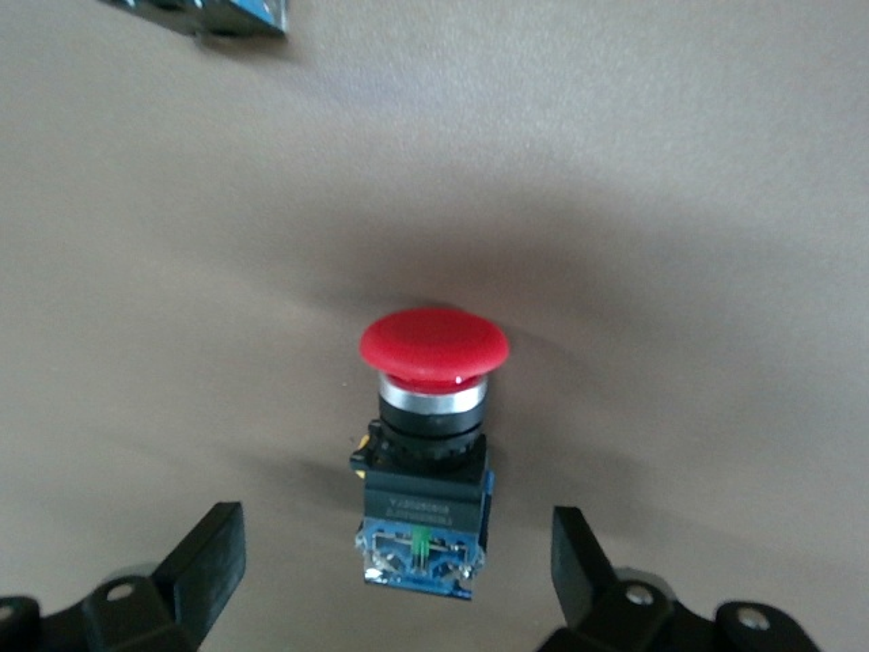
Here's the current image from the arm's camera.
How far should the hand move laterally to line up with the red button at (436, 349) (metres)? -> In the left-right direction, the red button at (436, 349) is displaced from the claw by 0.010 meters right.
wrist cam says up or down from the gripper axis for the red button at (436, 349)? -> To point straight at the red button at (436, 349), the robot's hand shifts in its camera picture up.
